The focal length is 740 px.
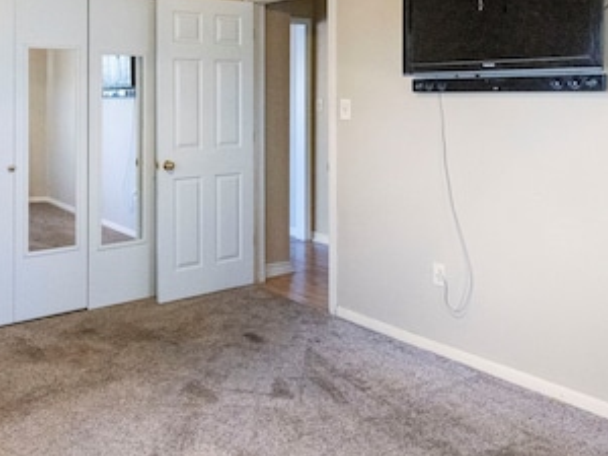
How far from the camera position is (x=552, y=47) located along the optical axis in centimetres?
324

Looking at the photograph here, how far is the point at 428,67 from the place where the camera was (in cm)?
378

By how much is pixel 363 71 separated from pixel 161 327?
1.93 metres

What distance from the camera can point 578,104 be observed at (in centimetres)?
333

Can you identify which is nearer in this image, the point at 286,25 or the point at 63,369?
the point at 63,369

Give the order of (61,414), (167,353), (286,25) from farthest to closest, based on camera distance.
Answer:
(286,25), (167,353), (61,414)

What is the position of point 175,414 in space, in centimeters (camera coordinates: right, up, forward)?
(-56, -81, 313)

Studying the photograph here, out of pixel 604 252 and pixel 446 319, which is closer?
pixel 604 252

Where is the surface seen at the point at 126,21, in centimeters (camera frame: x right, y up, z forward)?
(-114, 132, 468)

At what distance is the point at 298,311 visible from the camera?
4809 mm

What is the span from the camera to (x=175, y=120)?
4.84 m

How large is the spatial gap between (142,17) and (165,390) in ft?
8.39

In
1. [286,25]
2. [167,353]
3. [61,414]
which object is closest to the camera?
[61,414]

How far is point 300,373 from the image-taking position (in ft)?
12.1

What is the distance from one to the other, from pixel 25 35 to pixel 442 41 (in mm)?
2346

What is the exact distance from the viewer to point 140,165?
16.0 ft

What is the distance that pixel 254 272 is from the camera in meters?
5.49

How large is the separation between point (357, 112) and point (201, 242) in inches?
56.5

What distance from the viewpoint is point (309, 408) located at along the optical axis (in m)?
3.25

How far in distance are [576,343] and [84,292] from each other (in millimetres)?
2918

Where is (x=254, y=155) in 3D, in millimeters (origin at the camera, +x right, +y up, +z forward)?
(-367, 526, 5362)

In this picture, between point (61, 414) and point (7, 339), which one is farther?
point (7, 339)

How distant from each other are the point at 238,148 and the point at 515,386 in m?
2.55
